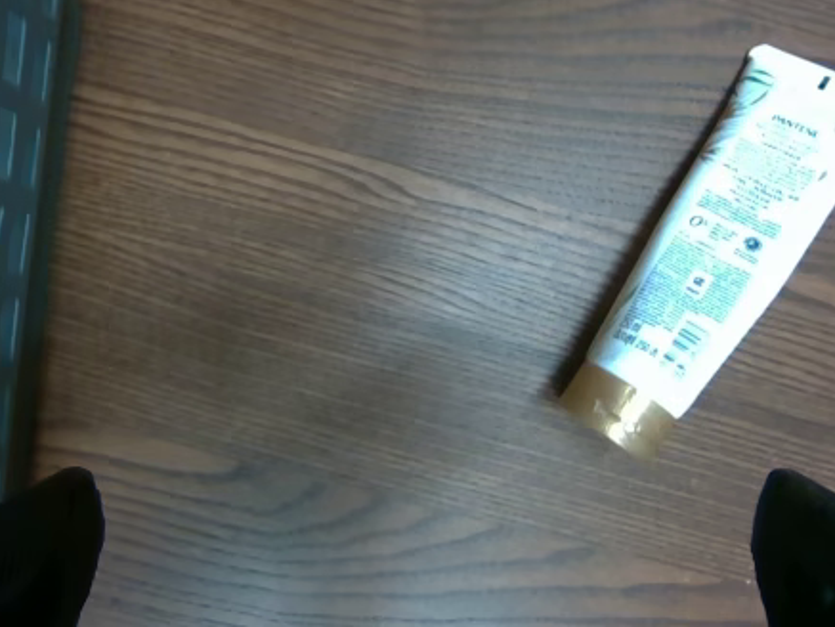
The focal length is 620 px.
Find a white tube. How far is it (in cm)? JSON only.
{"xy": [807, 123], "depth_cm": 28.8}
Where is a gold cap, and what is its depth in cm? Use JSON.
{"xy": [620, 413], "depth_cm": 26.9}
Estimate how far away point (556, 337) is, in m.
0.314
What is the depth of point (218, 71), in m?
0.309
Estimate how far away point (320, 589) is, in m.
0.310
